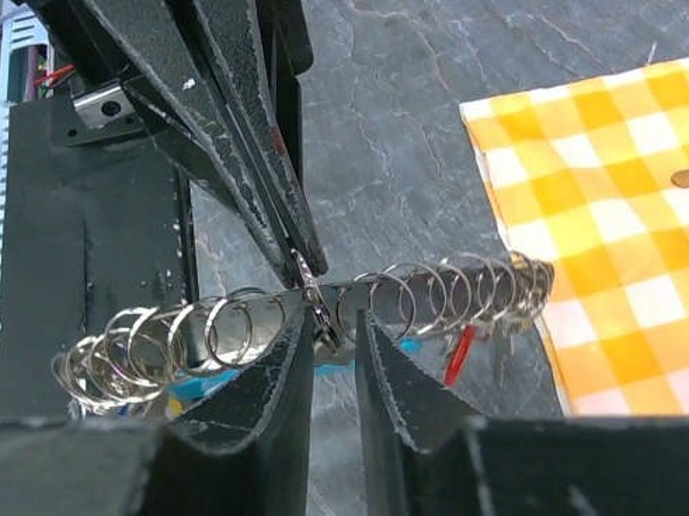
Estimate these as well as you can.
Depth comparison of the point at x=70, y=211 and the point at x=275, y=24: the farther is the point at x=70, y=211.
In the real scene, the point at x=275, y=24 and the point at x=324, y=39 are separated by 24.3 cm, point to point.
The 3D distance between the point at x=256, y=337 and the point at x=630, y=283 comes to 23.3 cm.
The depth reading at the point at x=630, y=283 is 30.2 cm.
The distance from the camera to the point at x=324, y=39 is 39.5 cm.
